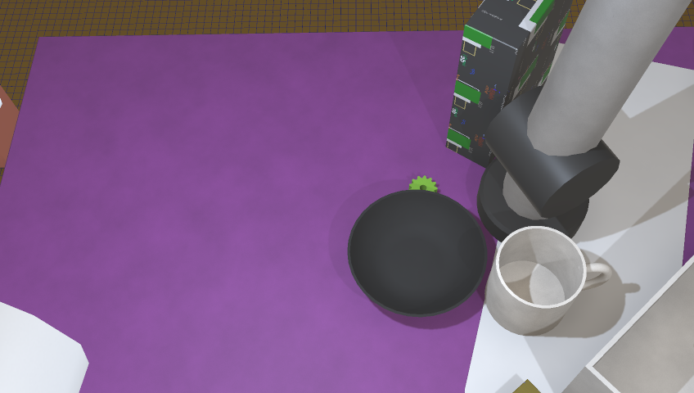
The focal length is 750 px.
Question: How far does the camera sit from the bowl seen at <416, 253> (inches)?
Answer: 34 inches

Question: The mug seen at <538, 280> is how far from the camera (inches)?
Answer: 33 inches

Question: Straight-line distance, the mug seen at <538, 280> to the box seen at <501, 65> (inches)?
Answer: 10 inches

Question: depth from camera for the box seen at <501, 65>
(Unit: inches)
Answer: 29 inches

